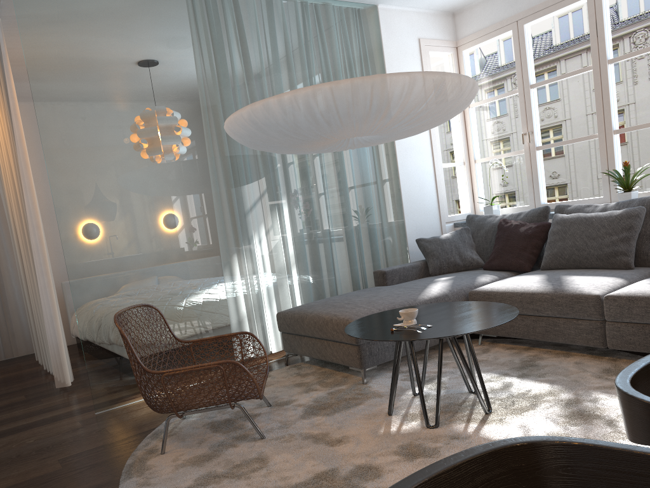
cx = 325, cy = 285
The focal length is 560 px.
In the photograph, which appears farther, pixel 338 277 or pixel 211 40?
pixel 338 277

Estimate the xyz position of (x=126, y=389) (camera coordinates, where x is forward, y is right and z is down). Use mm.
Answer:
(3737, -1321, 689)

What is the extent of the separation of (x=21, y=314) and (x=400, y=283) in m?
4.11

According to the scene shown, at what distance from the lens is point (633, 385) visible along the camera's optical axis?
40.1 inches

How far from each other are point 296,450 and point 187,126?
2467 mm

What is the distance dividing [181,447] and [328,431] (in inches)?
29.5

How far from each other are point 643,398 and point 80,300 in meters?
3.37

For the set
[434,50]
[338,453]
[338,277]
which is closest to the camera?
[338,453]

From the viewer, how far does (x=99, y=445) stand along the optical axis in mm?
3043

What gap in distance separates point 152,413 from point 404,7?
13.3 ft

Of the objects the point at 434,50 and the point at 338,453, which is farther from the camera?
the point at 434,50

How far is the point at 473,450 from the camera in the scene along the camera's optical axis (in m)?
0.82

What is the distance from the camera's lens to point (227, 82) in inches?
162

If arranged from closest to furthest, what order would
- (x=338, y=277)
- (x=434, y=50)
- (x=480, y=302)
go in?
(x=480, y=302)
(x=338, y=277)
(x=434, y=50)

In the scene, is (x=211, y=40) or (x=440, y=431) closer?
(x=440, y=431)

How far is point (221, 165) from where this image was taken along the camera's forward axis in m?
4.09

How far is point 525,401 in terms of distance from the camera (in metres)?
2.76

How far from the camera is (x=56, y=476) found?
2.70m

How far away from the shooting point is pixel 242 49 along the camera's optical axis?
4.16m

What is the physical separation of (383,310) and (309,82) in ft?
6.87

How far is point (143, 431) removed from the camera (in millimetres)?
3156

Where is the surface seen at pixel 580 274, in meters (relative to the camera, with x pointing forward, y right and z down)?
(3.61, 1.64, -0.07)

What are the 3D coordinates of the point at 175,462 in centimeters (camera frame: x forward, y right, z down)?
(264, -70, 83)
